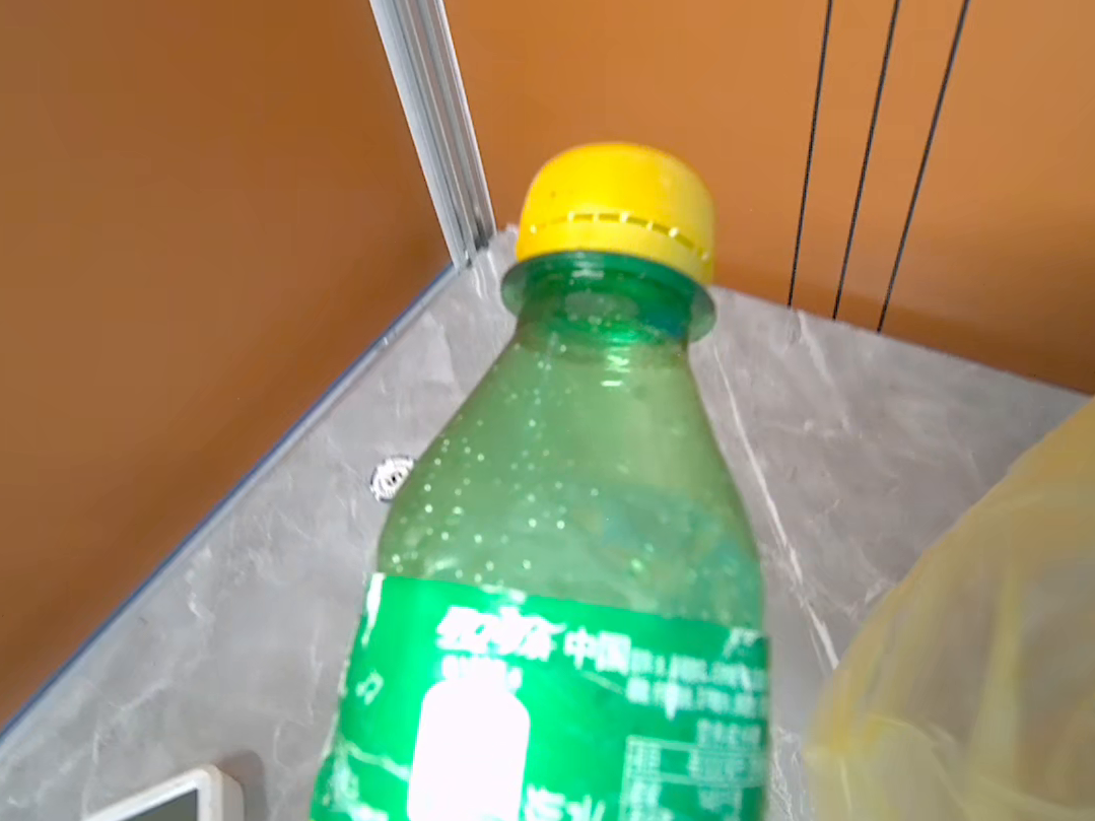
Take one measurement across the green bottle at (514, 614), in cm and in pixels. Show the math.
Actual size ≈ 4.6 cm
Edges: (363, 614), (761, 614)
Size in pixels = 761 − 363 = 398 px
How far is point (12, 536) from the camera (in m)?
0.48
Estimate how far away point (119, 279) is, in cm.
48.0
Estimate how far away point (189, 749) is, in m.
0.44
